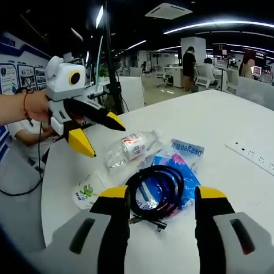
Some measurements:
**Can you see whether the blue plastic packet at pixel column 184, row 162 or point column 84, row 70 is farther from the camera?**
Looking at the blue plastic packet at pixel column 184, row 162 and point column 84, row 70, the one further back is the blue plastic packet at pixel column 184, row 162.

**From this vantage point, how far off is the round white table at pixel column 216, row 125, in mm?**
Seen from the camera, the round white table at pixel column 216, row 125 lies at a depth of 379 mm.

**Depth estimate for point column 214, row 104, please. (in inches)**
In this image, the depth of point column 214, row 104 is roughly 21.4 in.

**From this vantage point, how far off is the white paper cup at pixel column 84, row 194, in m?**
The white paper cup at pixel column 84, row 194 sits 0.195 m from the camera.

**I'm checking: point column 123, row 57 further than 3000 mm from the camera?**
Yes

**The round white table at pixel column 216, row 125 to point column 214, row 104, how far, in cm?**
The 3D distance between the round white table at pixel column 216, row 125 and point column 214, row 104 comes to 25.0 cm.

